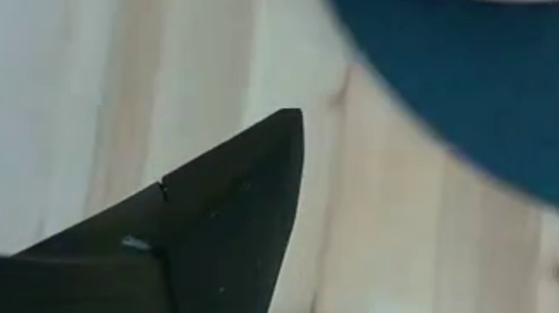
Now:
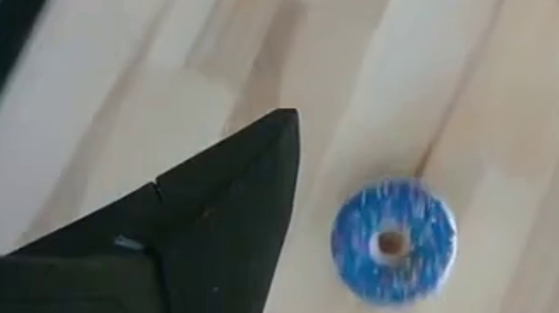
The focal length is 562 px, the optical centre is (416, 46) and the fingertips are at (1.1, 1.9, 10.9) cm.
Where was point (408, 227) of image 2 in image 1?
out of view
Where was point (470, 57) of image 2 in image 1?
[327, 203]
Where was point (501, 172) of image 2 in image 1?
[388, 302]
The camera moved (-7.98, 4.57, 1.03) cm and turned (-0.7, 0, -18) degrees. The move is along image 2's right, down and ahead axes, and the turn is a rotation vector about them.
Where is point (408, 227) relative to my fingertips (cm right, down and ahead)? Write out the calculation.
Same point in image 1: out of view, so can't triangulate
Depth: about 21.0 cm
Right of the camera = (x - centre x) * depth / focal length = (408 - 416) * 21.0 / 562 = -0.3 cm
Down from the camera = (y - centre y) * depth / focal length = (227 - 46) * 21.0 / 562 = 6.8 cm
Offset = (right, down, depth) - fingertips = (-0.3, 6.8, 21.0) - (1.1, 1.9, 10.9) = (-1.4, 4.9, 10.1) cm
Between the fingers? no
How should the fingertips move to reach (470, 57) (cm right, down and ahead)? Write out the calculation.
Same point in image 1: (327, 203)
Lens distortion: small
Corrected for the turn = (327, 203) rotated by (0.7, 0, 18) degrees = (284, 161)
Parallax in x = 284 - 470 = -186 px
Pixels from centre = 284 - 416 = -132 px
Depth = (focal length * move right - pixels from centre * move ahead) / parallax = (562 * (-7.98) - (-132) * 1.03) / (-186) = (-4484.76 - (-135.96)) / (-186) = -4348.8 / (-186) = 23.4 cm
Right of the camera = (x - centre x) * depth / focal length = (470 - 416) * 23.4 / 562 = 2.2 cm
Down from the camera = (y - centre y) * depth / focal length = (57 - 46) * 23.4 / 562 = 0.5 cm
Offset = (right, down, depth) - fingertips = (2.2, 0.5, 23.4) - (1.1, 1.9, 10.9) = (1.1, -1.4, 12.5) cm
Between the fingers? no
